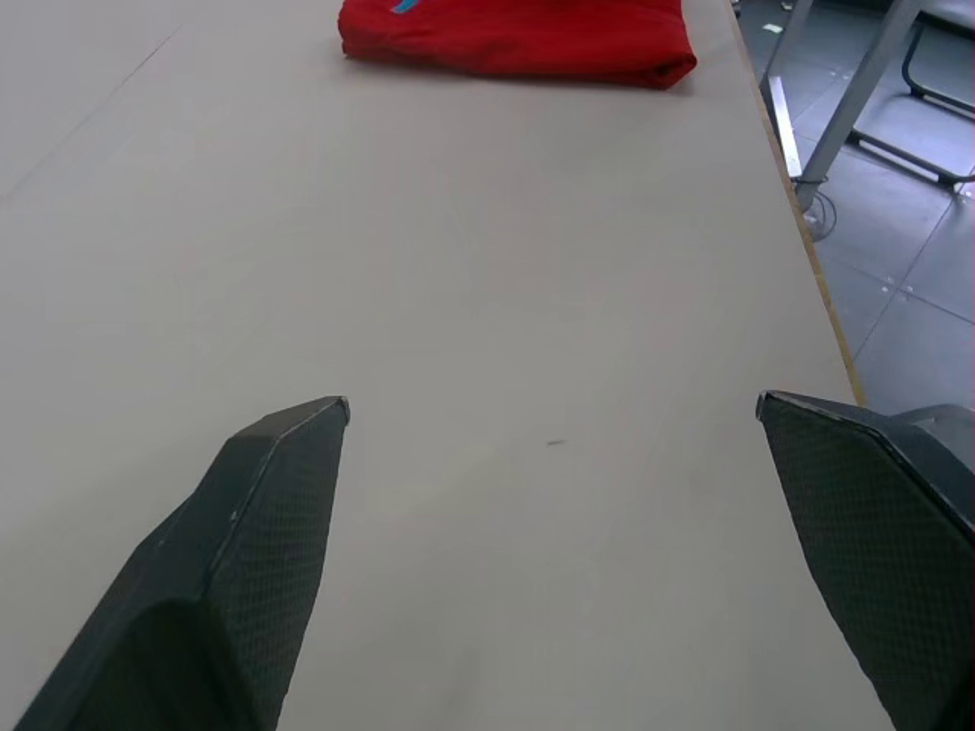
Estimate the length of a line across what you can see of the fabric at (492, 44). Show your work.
Real span ~ 22.1 cm
Edges: (343, 44), (689, 44)
Apparent span = 689 - 343 = 346 px
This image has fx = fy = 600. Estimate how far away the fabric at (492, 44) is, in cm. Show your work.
Depth = focal length * real span / apparent span = 600 * 22.1 / 346 = 38.3 cm
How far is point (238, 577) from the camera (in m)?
0.060
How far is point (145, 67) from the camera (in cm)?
38.6
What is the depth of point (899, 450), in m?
0.069
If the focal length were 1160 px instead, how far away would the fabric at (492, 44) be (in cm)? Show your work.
Depth = focal length * real span / apparent span = 1160 * 22.1 / 346 = 74.1 cm
